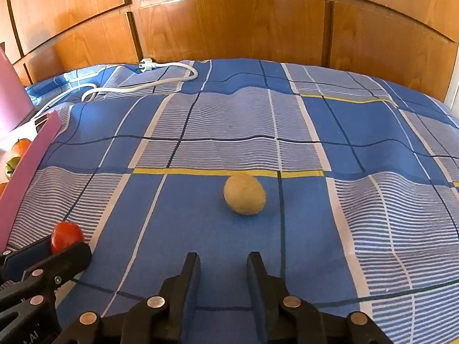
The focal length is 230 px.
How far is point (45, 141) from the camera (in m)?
0.23
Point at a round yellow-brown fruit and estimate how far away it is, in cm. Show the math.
Location: (245, 194)
Edges: (228, 177), (260, 212)
Apparent span = sqrt((260 - 228)^2 + (212 - 177)^2) = 47 px
Actual span ≈ 3.0 cm
Distance from the camera = focal length * actual span / apparent span = 230 * 3.0 / 47 = 14.7 cm
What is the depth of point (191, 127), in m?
0.23
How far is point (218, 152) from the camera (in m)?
0.20
